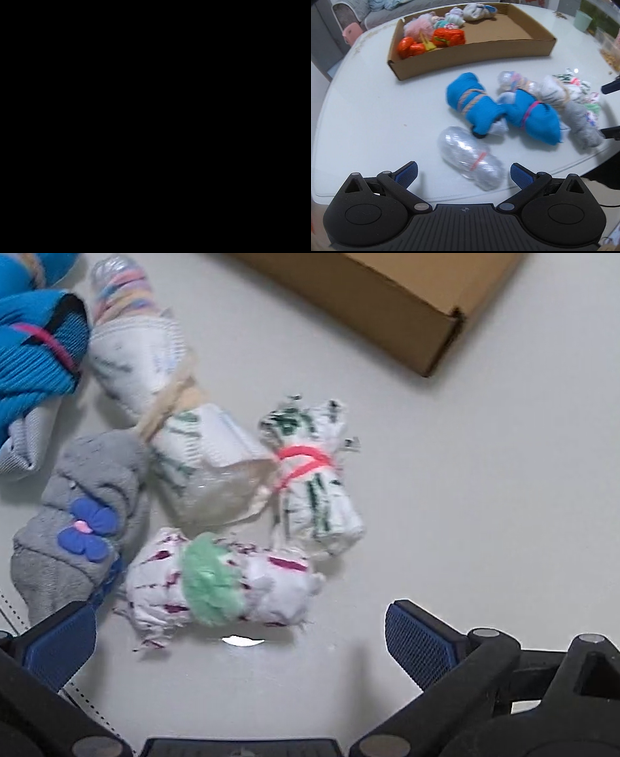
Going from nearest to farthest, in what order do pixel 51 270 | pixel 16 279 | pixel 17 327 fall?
pixel 17 327, pixel 16 279, pixel 51 270

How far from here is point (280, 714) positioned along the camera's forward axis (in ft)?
0.543

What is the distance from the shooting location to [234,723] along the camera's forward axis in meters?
0.161

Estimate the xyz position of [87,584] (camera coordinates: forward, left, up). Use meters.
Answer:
(0.138, 0.068, -0.025)

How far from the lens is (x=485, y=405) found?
0.790 ft

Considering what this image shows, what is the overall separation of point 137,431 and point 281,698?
11.1cm

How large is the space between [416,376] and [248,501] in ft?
0.394

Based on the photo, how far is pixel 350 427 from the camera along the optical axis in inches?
8.61

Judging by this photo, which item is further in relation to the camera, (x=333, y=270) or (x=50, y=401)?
(x=333, y=270)

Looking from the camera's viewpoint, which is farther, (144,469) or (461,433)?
(461,433)

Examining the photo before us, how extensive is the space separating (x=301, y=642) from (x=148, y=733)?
0.218ft

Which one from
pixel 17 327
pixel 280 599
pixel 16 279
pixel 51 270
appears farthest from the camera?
pixel 51 270

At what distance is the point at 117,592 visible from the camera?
0.169m

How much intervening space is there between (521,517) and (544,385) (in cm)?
9.3

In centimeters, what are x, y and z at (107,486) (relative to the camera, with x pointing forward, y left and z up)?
(14.7, 6.5, 0.6)

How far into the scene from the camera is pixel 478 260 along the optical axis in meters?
0.289

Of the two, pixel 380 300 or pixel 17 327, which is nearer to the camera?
pixel 17 327

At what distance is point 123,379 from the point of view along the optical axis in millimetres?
170

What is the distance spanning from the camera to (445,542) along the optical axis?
0.205m

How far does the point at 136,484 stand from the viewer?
0.155m

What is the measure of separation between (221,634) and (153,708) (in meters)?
0.038

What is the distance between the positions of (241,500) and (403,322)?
0.386 ft

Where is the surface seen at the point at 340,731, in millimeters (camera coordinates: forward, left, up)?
(167, -13, -84)
